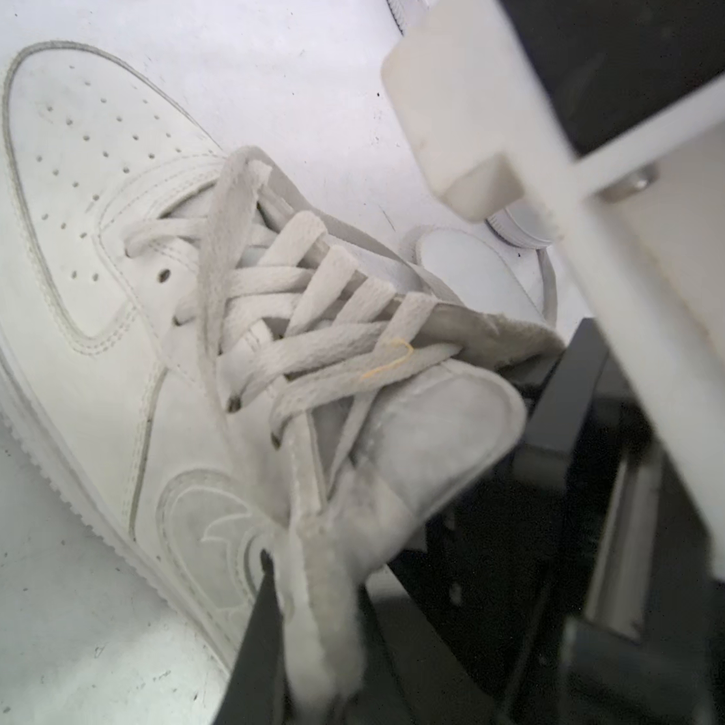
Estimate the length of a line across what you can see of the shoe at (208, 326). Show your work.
True size ~ 10.8 cm
Edges: (86, 521), (295, 188)
Size in the image = sqrt((295 - 86)**2 + (521 - 188)**2) = 393 px
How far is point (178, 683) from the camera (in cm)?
14.4
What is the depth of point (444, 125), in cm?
6.9
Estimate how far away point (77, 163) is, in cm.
13.1
